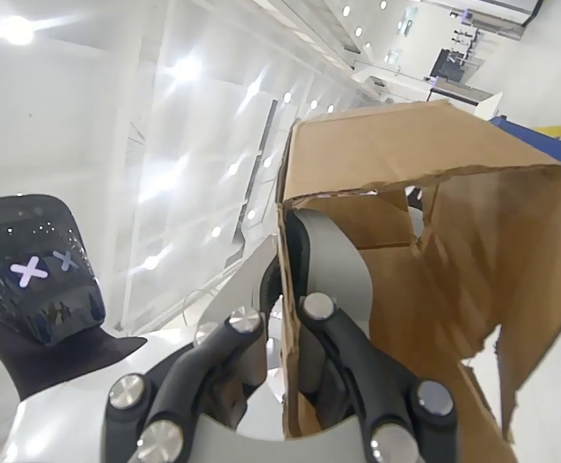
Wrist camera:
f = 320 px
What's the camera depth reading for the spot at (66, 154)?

339 centimetres

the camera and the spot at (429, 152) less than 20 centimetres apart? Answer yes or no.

yes

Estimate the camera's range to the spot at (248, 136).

577 centimetres

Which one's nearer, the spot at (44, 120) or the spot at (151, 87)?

the spot at (44, 120)

